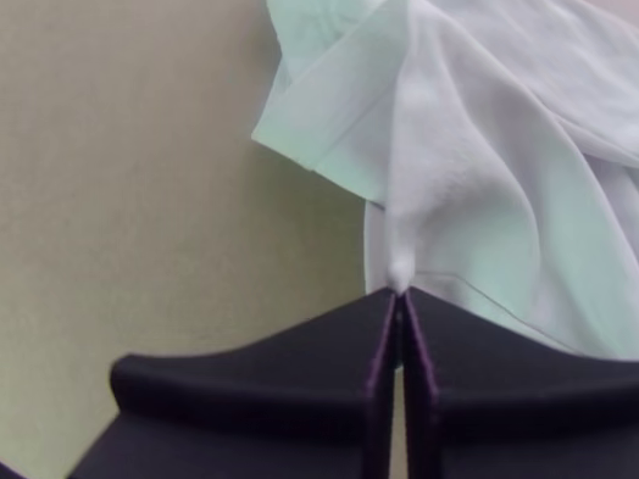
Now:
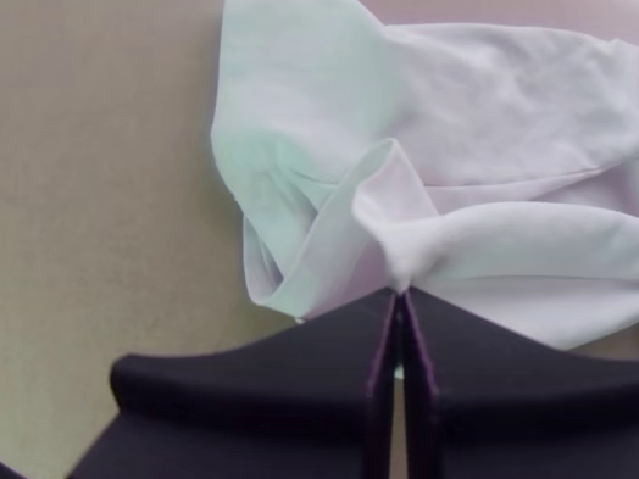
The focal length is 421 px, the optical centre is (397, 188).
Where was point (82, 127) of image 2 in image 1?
[135, 174]
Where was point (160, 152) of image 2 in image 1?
[237, 209]
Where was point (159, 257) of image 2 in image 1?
[241, 336]
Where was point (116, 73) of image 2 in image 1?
[176, 107]
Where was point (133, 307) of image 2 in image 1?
hidden
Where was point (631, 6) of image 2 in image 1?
out of view
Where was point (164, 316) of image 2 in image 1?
hidden
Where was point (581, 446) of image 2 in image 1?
on the gripper
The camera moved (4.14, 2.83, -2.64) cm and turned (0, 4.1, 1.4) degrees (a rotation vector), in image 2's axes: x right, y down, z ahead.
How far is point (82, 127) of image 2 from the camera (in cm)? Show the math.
In image 1: (135, 174)
Lens distortion: too large to triangulate
Estimated depth ≈ 16.8 cm
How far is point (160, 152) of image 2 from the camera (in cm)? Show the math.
In image 1: (237, 209)
Lens distortion: too large to triangulate
Estimated depth ≈ 18.6 cm
